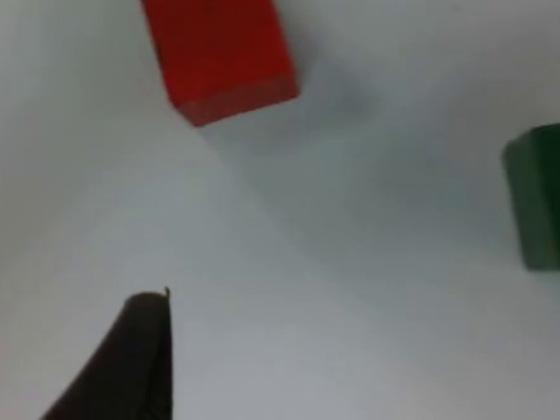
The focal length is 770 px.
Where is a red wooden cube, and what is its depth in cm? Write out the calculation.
Position in the image: (220, 42)
Edges: (158, 61), (280, 25)
Span in pixels = √((280 - 158)² + (61 - 25)²) = 127 px
Actual span ≈ 4.7 cm
Depth = focal length × actual span / span in pixels = 770 × 4.7 / 127 = 28.5 cm
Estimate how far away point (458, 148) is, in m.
0.312
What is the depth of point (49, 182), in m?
0.337
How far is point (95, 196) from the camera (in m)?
0.333
